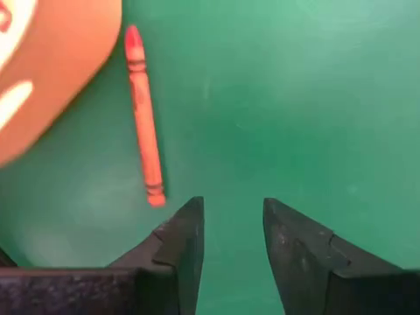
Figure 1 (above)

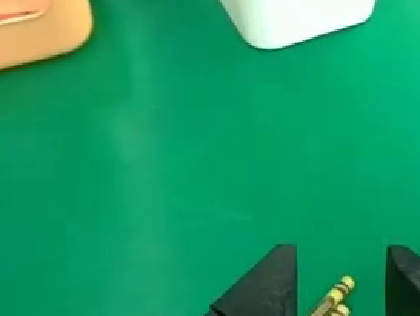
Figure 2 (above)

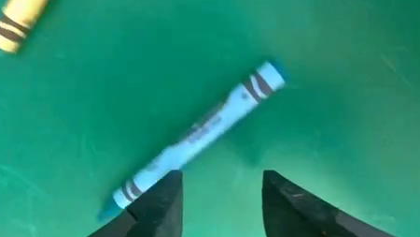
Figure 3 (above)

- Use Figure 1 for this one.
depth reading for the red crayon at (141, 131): 0.14 m
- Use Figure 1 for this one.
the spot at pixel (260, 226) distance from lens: 0.15 m
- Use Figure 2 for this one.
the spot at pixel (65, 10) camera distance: 0.41 m
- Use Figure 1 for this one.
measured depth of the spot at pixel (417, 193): 0.14 m
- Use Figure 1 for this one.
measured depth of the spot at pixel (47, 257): 0.17 m
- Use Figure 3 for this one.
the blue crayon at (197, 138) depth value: 0.11 m
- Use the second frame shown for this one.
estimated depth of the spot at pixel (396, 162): 0.35 m
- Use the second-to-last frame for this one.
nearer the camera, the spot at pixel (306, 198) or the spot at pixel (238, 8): The spot at pixel (306, 198)
